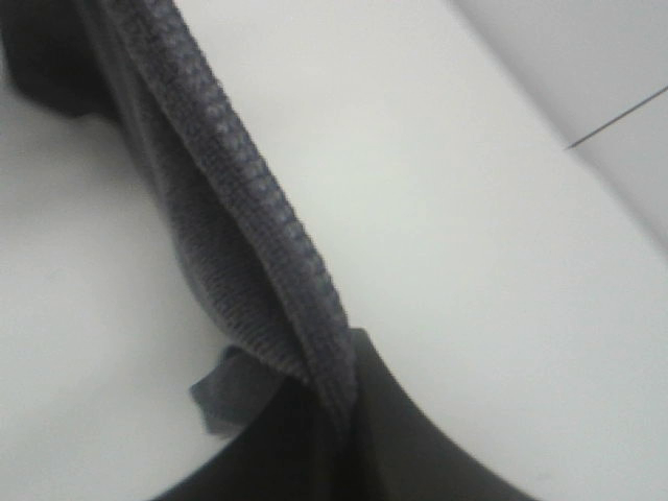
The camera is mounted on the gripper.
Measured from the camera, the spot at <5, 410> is twenty-five centimetres away.
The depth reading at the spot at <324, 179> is forty-two centimetres.
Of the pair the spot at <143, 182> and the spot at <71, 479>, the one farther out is the spot at <143, 182>.
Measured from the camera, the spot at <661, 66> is fifty-six centimetres away.
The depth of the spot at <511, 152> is fifty-nine centimetres.
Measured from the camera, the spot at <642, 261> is sixty-four centimetres away.
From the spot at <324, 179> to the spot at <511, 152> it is twenty-seven centimetres.
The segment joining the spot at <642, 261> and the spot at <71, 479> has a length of sixty-four centimetres.
